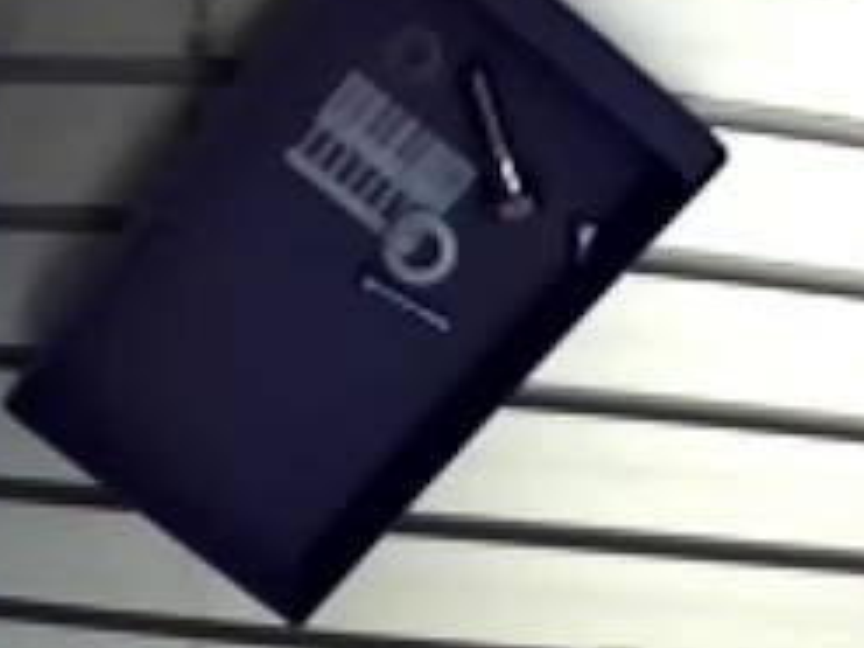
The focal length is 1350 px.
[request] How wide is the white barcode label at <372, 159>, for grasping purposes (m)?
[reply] 0.049 m
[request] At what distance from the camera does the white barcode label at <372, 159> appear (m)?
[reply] 0.403 m
